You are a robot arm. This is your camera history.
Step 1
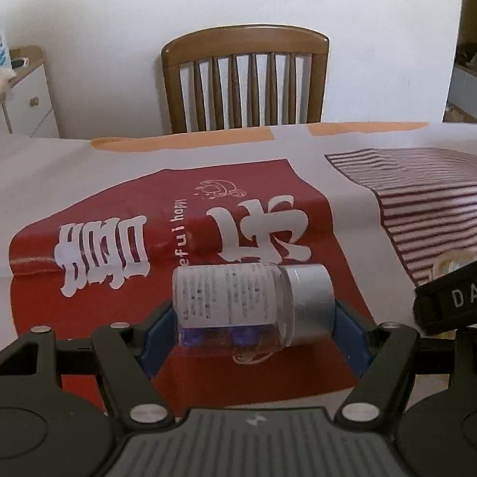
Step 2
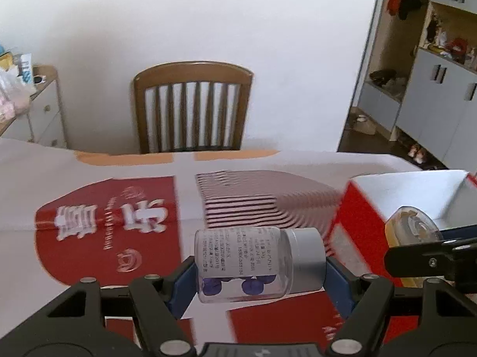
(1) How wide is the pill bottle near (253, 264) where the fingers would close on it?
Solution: 0.039 meters.
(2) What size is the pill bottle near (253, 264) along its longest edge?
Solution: 0.063 meters.
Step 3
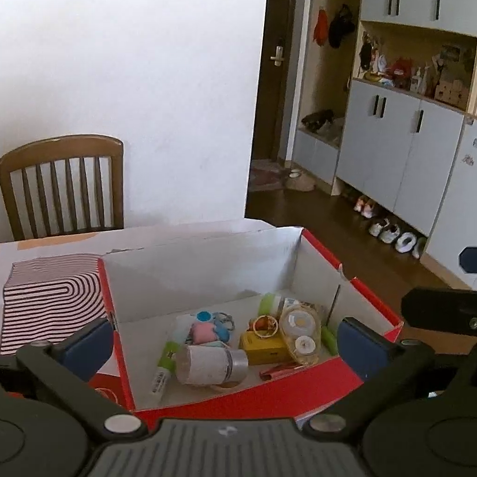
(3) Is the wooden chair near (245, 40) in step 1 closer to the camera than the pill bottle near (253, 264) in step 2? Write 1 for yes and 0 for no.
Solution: 0
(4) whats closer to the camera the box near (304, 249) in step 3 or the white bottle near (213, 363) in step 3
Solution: The white bottle.
